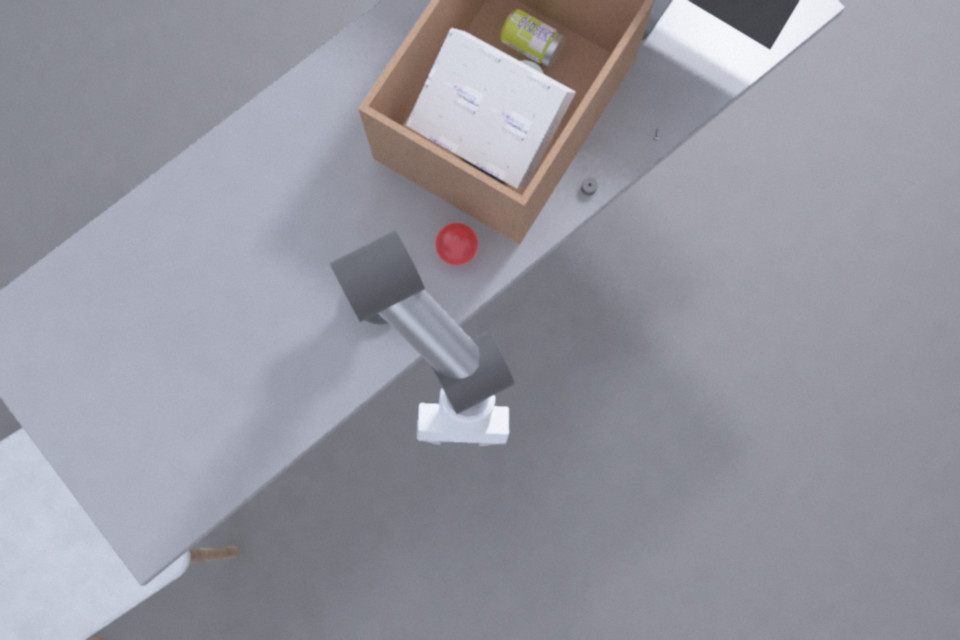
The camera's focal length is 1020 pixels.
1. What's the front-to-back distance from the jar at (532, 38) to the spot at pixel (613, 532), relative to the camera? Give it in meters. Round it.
The extra depth of the spot at pixel (613, 532) over the jar at (532, 38) is 0.8 meters.
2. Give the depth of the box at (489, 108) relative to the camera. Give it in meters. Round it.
In camera coordinates, the box at (489, 108) has a depth of 1.6 meters.
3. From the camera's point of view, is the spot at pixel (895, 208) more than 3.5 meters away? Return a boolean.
false
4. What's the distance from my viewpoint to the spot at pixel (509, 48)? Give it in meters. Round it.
Along the camera's viewing axis, the spot at pixel (509, 48) is 1.8 meters out.
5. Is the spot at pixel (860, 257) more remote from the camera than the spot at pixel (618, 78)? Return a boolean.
true
